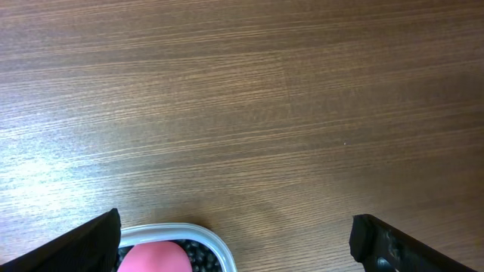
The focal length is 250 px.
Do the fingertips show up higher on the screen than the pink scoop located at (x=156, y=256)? Yes.
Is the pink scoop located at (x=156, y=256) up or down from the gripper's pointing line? Shift down.
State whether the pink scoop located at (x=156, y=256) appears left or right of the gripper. Should be left.
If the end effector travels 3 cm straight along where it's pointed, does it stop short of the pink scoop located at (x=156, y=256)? yes
